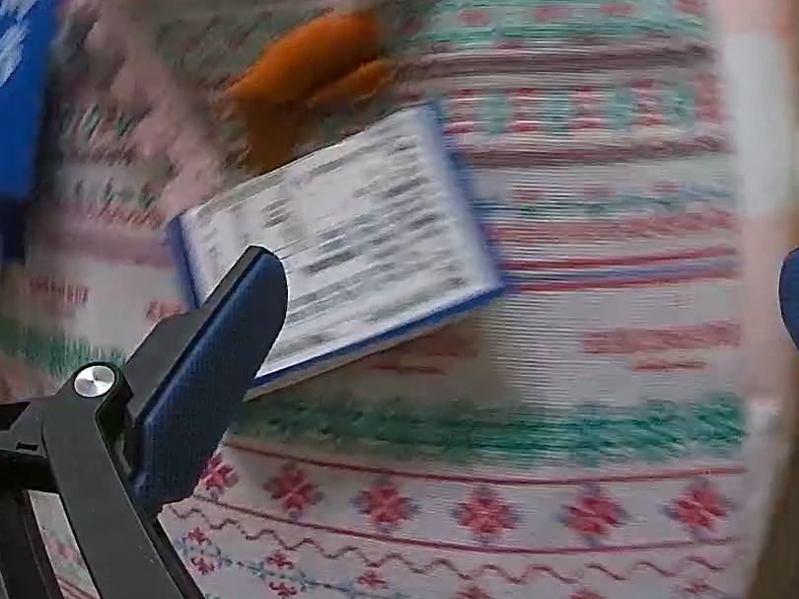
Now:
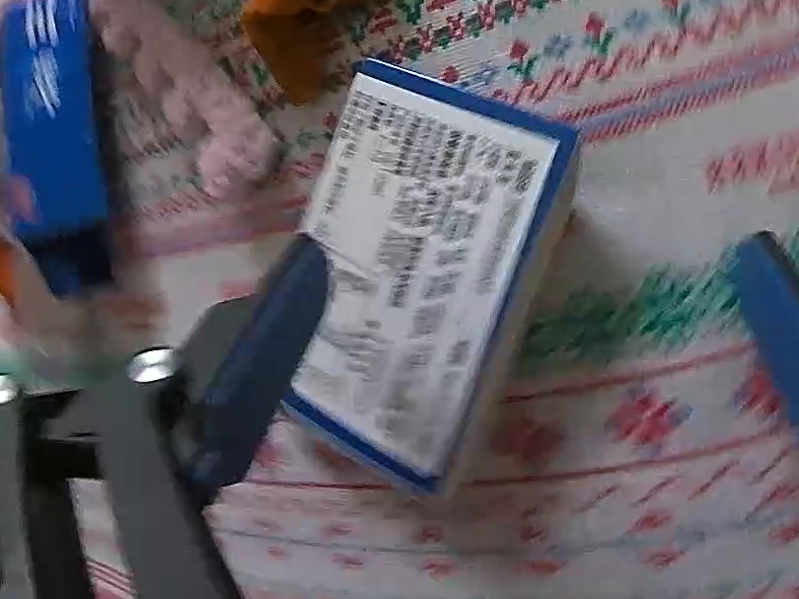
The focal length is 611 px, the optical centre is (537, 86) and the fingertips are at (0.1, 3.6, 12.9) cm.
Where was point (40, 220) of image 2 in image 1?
out of view
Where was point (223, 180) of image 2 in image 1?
[175, 213]
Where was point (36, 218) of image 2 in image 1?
out of view
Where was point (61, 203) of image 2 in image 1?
out of view
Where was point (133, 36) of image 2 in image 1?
[120, 46]
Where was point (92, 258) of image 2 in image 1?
[13, 230]
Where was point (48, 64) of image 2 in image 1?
[15, 40]
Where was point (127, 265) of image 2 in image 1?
[44, 250]
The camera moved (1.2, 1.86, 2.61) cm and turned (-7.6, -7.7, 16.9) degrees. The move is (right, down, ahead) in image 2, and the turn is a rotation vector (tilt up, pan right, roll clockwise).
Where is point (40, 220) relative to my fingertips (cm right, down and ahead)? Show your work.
Same point in image 1: out of view, so can't triangulate
Depth ≈ 15.0 cm
Right of the camera ≈ -16.6 cm
Down from the camera ≈ 4.5 cm
Offset = (right, down, depth) - fingertips = (-16.6, 4.5, 15.0) - (0.1, 3.6, 12.9) = (-16.7, 0.9, 2.1) cm
Between the fingers? no
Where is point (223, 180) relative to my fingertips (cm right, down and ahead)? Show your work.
Same point in image 1: (175, 213)
Lens distortion: too large to triangulate
Depth ≈ 15.6 cm
Right of the camera ≈ -8.9 cm
Down from the camera ≈ 2.7 cm
Offset = (right, down, depth) - fingertips = (-8.9, 2.7, 15.6) - (0.1, 3.6, 12.9) = (-9.0, -0.9, 2.7) cm
Between the fingers? no
